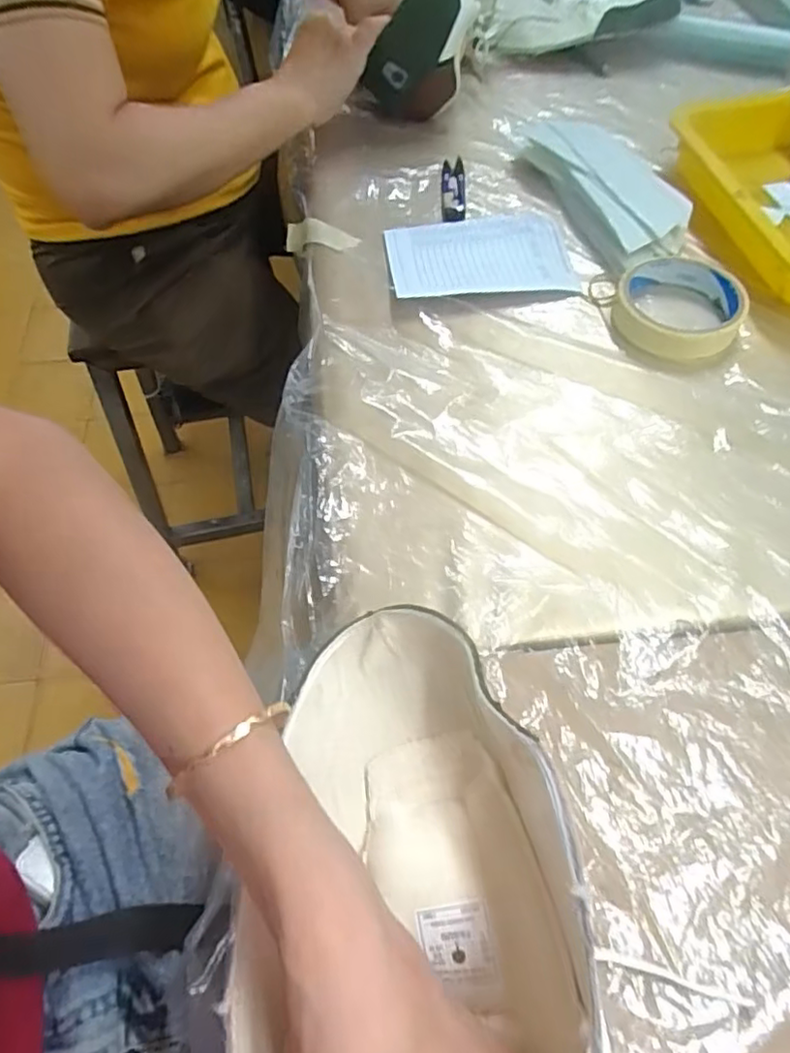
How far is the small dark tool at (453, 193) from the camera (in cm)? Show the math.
Edges: (457, 156), (458, 221)
True size across the line of sight ≈ 5.8 cm
Size in pixels = √((458 − 457)² + (221 − 156)²) = 65 px
Focal length ≈ 630 px
Distance = focal length × true size ÷ size in pixels = 630 × 5.8 ÷ 65 = 56.2 cm
